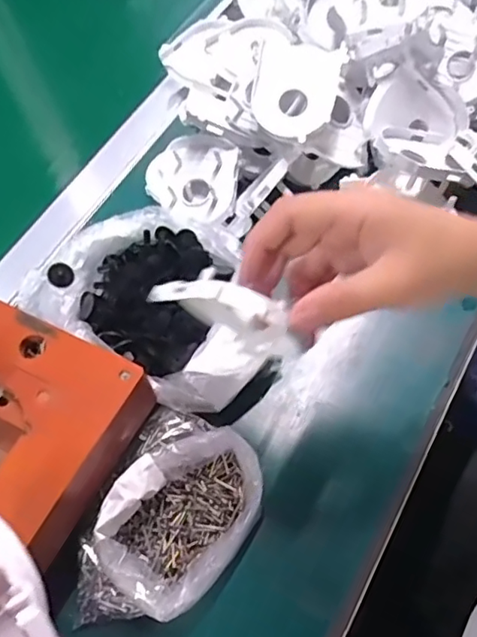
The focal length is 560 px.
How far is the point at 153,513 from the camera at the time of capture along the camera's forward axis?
1.221 ft

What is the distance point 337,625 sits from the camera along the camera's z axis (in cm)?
32.9

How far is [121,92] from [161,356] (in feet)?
2.69

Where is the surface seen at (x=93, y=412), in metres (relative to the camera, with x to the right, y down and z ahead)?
(-0.089, 0.063, 0.352)

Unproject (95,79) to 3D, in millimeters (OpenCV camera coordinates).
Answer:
(-241, -400, 1065)

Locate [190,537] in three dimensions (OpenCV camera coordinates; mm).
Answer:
(-31, 150, 361)

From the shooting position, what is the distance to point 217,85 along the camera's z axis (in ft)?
1.85

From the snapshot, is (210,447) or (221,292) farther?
(210,447)

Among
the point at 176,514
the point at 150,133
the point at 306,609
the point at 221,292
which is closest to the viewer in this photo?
the point at 221,292

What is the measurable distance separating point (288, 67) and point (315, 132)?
0.229 ft

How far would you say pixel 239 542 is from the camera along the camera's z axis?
0.35 meters

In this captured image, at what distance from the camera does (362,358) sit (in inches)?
16.46

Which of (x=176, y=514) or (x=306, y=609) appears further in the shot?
(x=176, y=514)

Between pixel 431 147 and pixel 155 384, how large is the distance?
312 millimetres

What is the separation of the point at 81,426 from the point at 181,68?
0.39 meters

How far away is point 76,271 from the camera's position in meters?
0.46

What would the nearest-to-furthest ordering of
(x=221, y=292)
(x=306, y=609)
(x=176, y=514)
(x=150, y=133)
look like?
(x=221, y=292), (x=306, y=609), (x=176, y=514), (x=150, y=133)

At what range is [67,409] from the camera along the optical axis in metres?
0.35

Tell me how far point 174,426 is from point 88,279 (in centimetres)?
15.0

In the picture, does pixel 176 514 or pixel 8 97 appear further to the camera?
pixel 8 97

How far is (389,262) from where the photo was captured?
10.28 inches

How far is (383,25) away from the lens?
523 mm

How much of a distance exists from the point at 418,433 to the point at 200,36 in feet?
1.44
